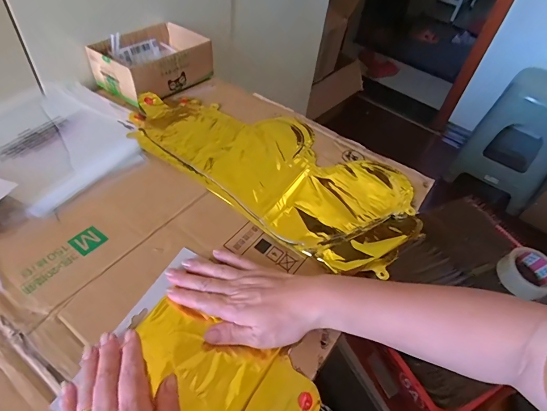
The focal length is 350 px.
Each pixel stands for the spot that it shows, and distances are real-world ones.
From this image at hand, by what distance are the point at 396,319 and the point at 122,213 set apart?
340mm

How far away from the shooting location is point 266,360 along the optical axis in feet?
1.145

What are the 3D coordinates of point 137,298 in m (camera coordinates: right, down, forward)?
(-0.145, 0.100, 0.377)

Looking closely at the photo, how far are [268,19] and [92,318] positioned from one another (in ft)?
3.741

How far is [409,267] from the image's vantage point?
748mm

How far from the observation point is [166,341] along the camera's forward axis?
1.140 ft

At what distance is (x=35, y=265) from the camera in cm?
39.2

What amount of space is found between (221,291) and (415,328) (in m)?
0.191

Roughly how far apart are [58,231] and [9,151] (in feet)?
0.607

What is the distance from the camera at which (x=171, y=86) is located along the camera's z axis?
2.109ft

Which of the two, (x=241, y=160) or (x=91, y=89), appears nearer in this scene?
(x=241, y=160)

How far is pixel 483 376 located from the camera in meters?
0.325

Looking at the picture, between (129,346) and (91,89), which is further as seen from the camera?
(91,89)

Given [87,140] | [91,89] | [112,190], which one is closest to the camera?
[112,190]

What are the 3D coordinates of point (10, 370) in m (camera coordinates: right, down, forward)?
(-0.238, 0.149, 0.319)

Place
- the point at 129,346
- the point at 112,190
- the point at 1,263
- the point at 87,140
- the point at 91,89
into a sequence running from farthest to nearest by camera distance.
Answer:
the point at 91,89, the point at 87,140, the point at 112,190, the point at 1,263, the point at 129,346

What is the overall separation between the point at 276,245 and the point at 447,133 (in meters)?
2.075

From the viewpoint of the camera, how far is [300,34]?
4.305ft

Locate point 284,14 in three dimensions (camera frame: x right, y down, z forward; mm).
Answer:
(40, -680, 1263)

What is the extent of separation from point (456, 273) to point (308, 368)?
54.0cm

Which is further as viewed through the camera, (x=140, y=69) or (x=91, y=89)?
(x=91, y=89)

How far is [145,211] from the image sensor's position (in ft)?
1.492

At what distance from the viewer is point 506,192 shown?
182.4 cm
